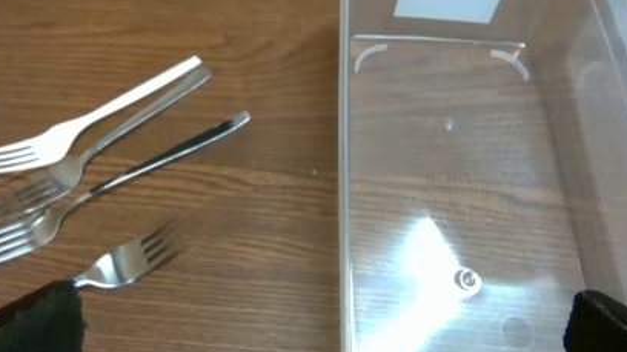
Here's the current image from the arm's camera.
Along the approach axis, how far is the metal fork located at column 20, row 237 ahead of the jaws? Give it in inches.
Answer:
7.4 in.
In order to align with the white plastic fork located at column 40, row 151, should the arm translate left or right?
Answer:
Left.
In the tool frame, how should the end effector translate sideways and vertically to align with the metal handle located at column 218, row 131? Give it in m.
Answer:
0.081 m to the left and 0.092 m down.
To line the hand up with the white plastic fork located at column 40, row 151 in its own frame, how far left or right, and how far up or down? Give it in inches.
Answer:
8.0 in to the left and 3.8 in down.
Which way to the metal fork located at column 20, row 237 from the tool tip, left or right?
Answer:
Left.
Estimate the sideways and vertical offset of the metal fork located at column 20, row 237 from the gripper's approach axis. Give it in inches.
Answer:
7.9 in to the left and 5.2 in down.
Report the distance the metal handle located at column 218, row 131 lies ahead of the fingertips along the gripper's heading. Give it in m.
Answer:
0.263 m.
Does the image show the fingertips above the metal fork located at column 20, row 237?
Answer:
No.
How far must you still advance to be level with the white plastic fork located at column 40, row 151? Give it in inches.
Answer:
9.4 in.
